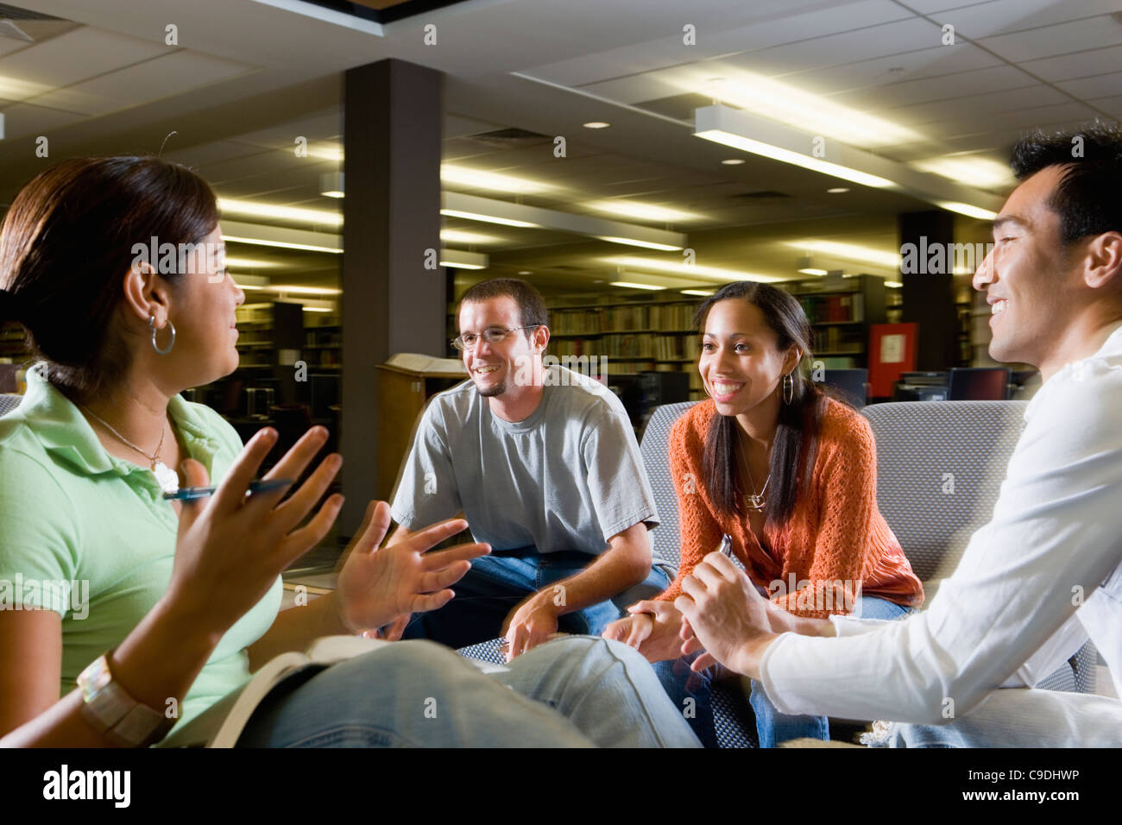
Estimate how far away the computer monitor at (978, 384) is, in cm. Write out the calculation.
Edge pixels: (948, 384), (1008, 384)
True size ≈ 28.3 cm
Size in pixels = 1008 - 948 = 60 px
Focal length ≈ 1000 px
Depth = focal length × true size / size in pixels = 1000 × 28.3 / 60 = 471.7 cm
